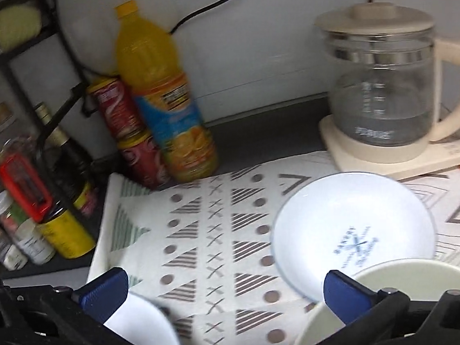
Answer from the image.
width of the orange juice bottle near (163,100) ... 3.1in.
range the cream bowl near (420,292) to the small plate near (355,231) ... 6.1in.
